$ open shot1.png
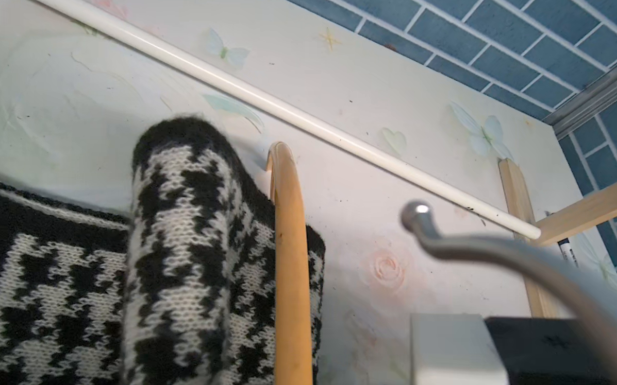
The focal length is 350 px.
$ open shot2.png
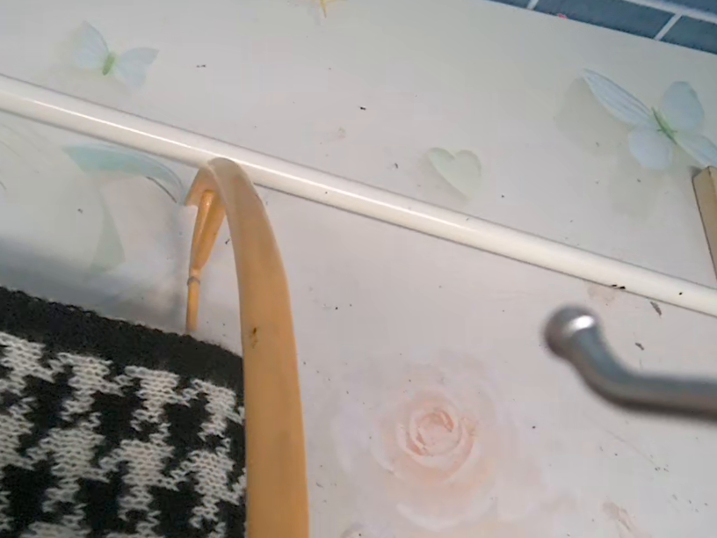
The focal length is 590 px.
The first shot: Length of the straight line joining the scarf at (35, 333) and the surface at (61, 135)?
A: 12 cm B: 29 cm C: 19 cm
A
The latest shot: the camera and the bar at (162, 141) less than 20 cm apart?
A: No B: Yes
A
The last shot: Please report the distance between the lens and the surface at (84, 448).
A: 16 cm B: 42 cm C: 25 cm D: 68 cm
A
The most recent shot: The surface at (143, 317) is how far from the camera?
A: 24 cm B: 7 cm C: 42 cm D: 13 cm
A
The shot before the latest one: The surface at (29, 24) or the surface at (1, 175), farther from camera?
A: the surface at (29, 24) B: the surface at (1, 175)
A
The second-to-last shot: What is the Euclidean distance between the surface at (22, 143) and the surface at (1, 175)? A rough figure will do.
2 cm
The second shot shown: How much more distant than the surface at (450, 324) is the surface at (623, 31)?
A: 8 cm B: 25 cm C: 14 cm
B
